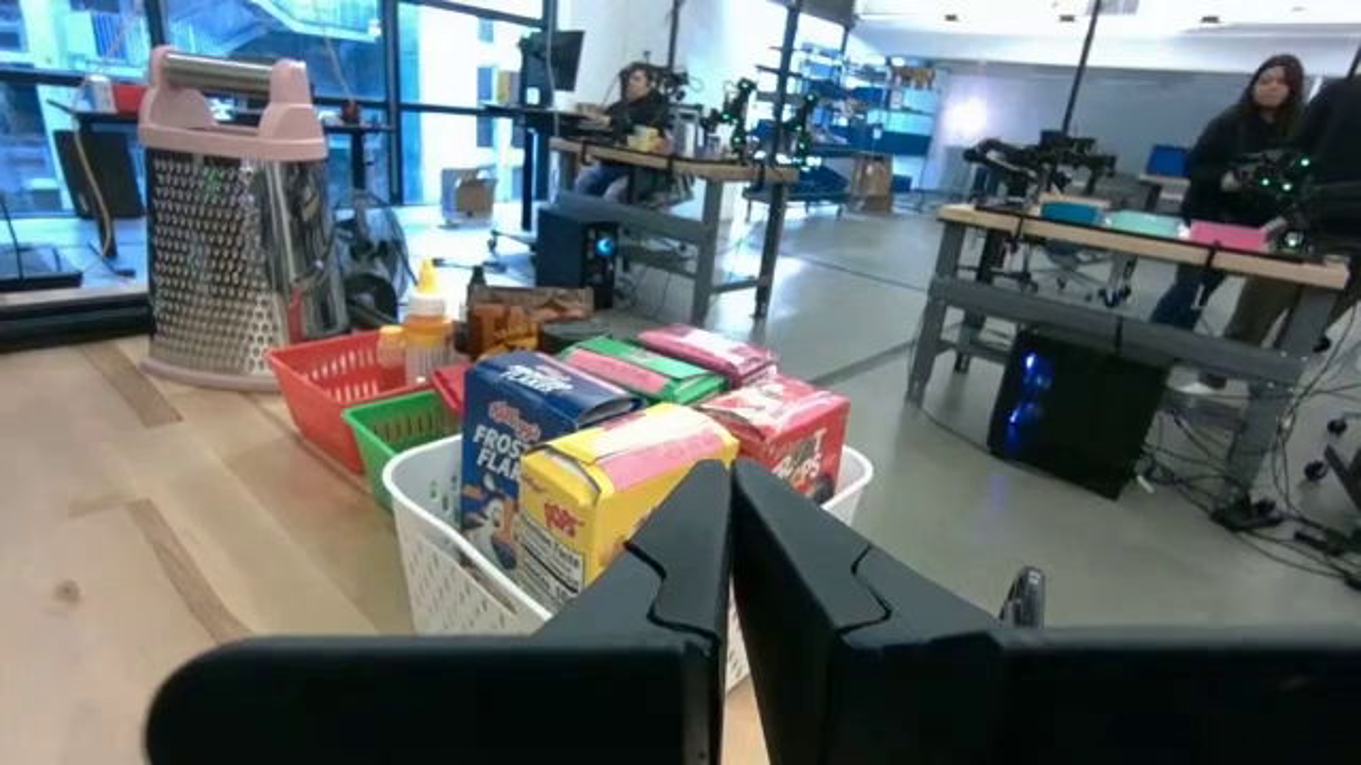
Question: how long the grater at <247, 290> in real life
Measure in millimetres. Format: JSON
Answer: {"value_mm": 250}

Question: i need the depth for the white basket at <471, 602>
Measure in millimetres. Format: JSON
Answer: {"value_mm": 253}

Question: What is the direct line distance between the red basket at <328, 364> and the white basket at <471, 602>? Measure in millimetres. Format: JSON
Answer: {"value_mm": 310}

